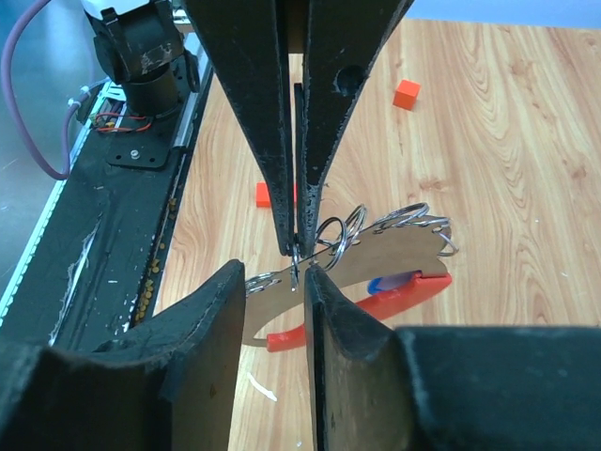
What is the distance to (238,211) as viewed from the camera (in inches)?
17.41

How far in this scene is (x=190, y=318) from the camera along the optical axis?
0.091m

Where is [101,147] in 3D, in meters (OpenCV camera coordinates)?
(-0.240, -0.095, 0.477)

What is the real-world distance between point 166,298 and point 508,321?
332 millimetres

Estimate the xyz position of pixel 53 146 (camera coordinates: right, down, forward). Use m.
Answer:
(-0.300, -0.096, 0.476)

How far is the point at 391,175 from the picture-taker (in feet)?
1.561

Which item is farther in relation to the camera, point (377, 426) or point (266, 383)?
point (266, 383)

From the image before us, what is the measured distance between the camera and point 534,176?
1.584 ft

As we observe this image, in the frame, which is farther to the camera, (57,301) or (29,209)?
(29,209)

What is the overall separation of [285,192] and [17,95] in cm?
55.7

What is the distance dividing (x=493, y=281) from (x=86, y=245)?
16.51 inches

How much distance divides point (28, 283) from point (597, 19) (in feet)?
2.980

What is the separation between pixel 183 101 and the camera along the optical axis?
0.511 m

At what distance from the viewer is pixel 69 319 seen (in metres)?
0.374

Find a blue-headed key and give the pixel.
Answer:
[386,283]

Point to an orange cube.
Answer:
(406, 93)

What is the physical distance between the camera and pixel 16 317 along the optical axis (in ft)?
1.218

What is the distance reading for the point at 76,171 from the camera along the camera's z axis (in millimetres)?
457

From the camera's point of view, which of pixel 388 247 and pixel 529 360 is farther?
pixel 388 247
